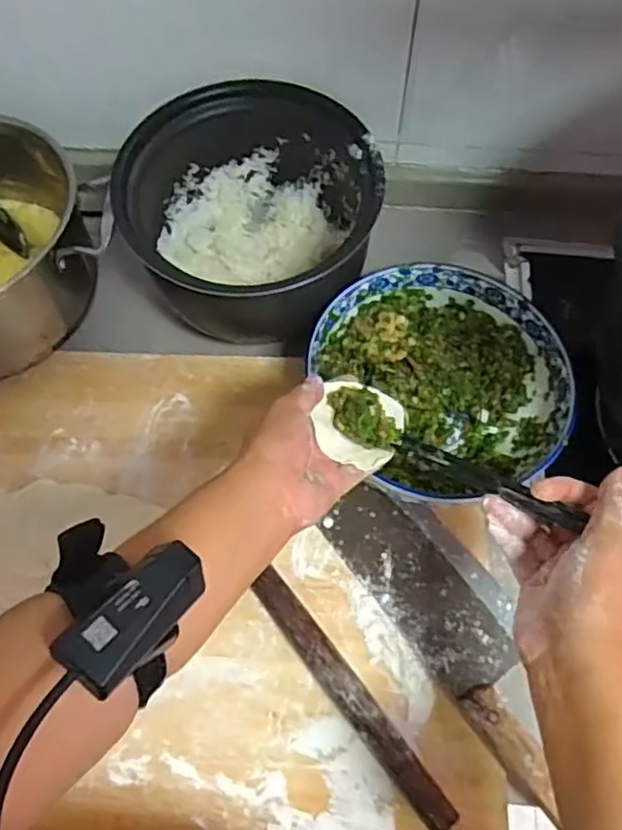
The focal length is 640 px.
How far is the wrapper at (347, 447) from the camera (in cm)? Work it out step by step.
Edge pixels: (309, 417), (393, 453)
Real size ≈ 6.7 cm
Size in pixels = sqrt((393 - 309)^2 + (453 - 417)^2) = 91 px
Depth = focal length * real size / size in pixels = 640 * 6.7 / 91 = 47.1 cm
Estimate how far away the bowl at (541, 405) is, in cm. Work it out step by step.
Edge pixels: (306, 372), (572, 372)
Real size ≈ 24.1 cm
Size in pixels = 572 - 306 = 266 px
Depth = focal length * real size / size in pixels = 640 * 24.1 / 266 = 58.0 cm
